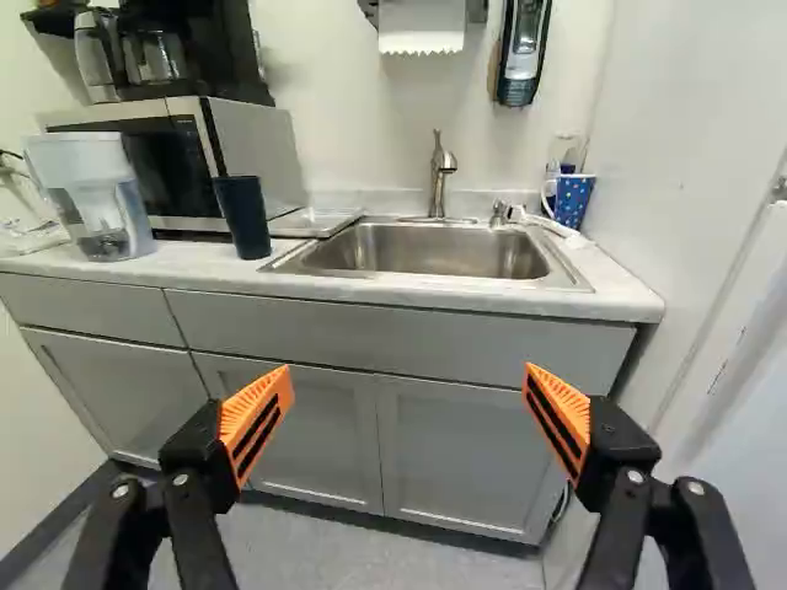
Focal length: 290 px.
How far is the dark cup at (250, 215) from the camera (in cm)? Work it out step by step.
Real size ~ 7.3 cm
Edge pixels: (227, 220), (264, 213)
Size in the image = sqrt((264 - 227)**2 + (220 - 213)**2) = 38 px
Distance = focal length * real size / size in the image = 290 * 7.3 / 38 = 55.7 cm
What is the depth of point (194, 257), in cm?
66.3
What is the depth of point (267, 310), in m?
0.581
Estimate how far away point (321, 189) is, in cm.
104.6
